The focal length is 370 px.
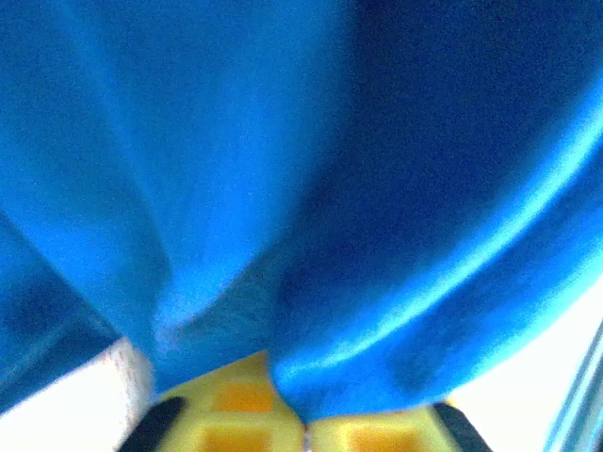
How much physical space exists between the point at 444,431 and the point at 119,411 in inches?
7.39

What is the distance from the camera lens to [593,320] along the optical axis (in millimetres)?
382

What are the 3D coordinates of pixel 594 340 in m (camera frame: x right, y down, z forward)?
(0.302, 0.118, 0.373)

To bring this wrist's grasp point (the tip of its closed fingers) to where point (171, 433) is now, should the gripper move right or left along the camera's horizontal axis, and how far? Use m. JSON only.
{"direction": "left", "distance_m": 0.021}

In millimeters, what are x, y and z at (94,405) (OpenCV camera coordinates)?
(-105, 91, 184)

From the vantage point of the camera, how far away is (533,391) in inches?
12.20

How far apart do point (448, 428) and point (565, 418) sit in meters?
0.357

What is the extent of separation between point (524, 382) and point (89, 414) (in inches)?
12.77

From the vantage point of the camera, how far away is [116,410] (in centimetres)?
18.7

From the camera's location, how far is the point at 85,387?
0.185 m

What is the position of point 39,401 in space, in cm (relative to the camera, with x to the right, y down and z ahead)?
(-12.7, 8.5, 17.6)

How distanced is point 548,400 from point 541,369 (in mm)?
25

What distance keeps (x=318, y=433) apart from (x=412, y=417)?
0.61 inches

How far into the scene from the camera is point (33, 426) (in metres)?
0.172

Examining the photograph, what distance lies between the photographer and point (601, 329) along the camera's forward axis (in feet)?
1.259

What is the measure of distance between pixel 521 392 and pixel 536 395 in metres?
0.018

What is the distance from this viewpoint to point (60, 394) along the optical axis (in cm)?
18.0

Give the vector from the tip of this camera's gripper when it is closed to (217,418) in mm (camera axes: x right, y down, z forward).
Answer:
(-15, -3, -34)

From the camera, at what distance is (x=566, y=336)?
355mm

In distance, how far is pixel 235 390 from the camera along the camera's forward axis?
0.071 m

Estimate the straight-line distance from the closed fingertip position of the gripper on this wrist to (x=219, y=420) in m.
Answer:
0.037
